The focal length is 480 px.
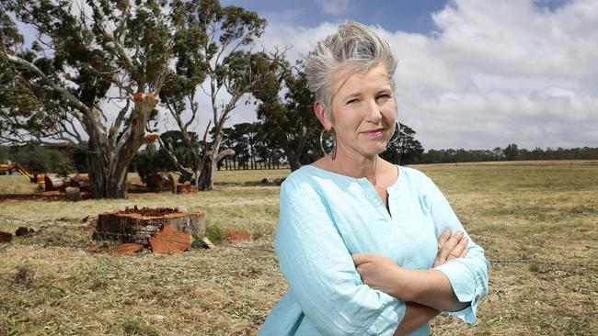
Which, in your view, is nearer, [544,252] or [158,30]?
[544,252]

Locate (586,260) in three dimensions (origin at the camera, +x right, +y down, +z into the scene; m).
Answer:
(4.45, 1.43, 7.44)

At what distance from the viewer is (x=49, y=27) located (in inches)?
883

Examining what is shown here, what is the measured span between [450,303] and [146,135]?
65.5 feet

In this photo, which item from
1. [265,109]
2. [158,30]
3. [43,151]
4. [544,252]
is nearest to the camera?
[544,252]

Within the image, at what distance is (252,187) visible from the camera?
30.6m

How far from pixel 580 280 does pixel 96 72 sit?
21.1 meters

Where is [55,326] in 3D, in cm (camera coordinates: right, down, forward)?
(-207, 135, 408)

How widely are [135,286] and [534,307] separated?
437cm

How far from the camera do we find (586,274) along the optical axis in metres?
6.48

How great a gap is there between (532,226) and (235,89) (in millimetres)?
22568

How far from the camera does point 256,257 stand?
7395mm

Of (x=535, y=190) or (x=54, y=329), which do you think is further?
(x=535, y=190)

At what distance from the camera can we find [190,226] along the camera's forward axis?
28.6ft

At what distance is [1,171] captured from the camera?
52.8 m

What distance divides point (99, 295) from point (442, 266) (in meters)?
4.44

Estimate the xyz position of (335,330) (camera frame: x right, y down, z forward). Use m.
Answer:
(0.10, 0.45, 1.31)

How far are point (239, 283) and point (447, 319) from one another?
2.43 metres

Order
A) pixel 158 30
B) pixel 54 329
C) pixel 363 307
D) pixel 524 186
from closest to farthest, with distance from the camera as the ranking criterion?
pixel 363 307
pixel 54 329
pixel 158 30
pixel 524 186

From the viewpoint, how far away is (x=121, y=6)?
22.5 m

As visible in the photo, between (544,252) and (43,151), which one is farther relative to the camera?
(43,151)

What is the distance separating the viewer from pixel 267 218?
12.6 meters

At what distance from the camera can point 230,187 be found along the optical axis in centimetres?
3119
